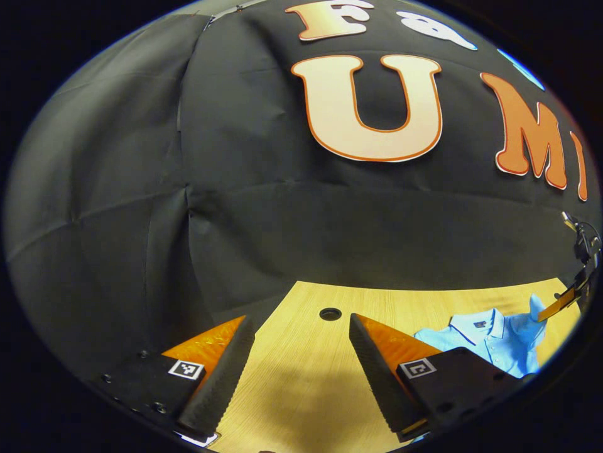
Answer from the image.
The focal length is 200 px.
Pixel (435,292): more than 30 cm from the lens or not?
yes
Pixel (404,245) or pixel (304,310): which one is farther away from the camera? Tell me briefly.
Between pixel (404,245) and pixel (304,310), the greater distance from the camera belongs to pixel (304,310).
Give me the range from the camera to pixel (261,182). Tell me briefly.
The depth of pixel (261,182) is 49.2 cm.
How far from the camera would you say pixel (278,120) is? Tell me briefly.
From where the picture was taken, pixel (278,120) is about 44.7 cm away.
